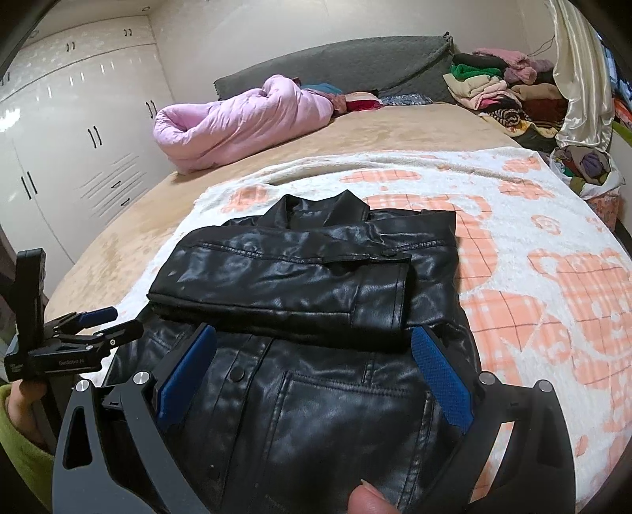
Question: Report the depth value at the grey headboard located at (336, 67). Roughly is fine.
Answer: about 1.48 metres

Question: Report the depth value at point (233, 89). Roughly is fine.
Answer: about 1.76 metres

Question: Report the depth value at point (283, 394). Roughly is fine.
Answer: about 0.19 metres

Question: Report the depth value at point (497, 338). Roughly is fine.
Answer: about 0.18 metres

